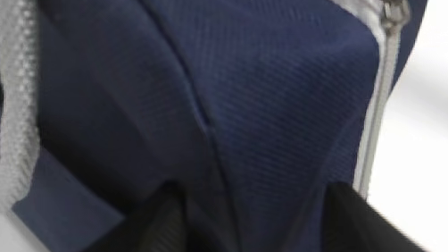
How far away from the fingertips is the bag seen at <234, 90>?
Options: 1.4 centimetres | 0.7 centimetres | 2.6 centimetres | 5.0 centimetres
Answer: 5.0 centimetres
